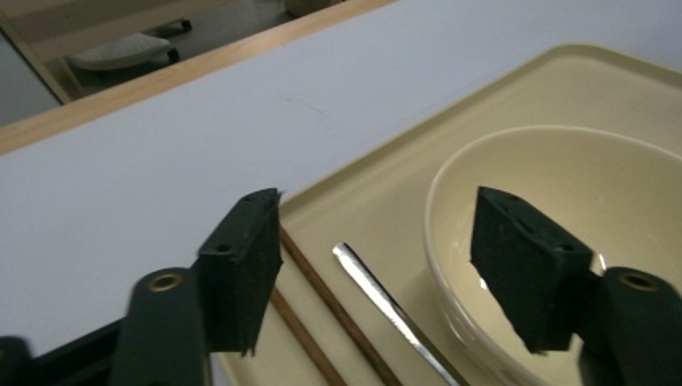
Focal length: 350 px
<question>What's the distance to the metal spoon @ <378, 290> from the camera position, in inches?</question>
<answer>~7 in</answer>
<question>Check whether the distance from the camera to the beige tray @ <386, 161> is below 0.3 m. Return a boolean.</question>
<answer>true</answer>
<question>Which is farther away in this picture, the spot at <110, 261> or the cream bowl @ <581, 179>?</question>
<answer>the spot at <110, 261></answer>
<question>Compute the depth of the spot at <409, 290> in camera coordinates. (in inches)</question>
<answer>~7 in</answer>
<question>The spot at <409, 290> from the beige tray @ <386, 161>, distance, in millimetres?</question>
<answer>~95 mm</answer>
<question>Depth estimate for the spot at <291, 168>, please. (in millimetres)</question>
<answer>~252 mm</answer>
